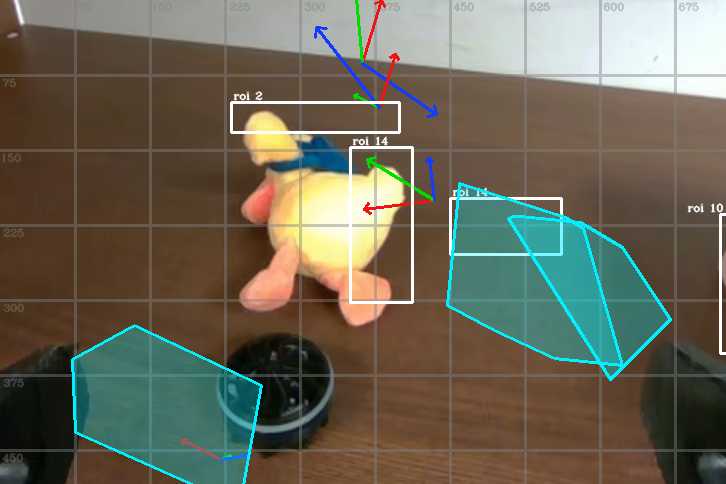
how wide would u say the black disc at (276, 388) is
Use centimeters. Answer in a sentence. The width across the black disc at (276, 388) works out to 5.0 cm.
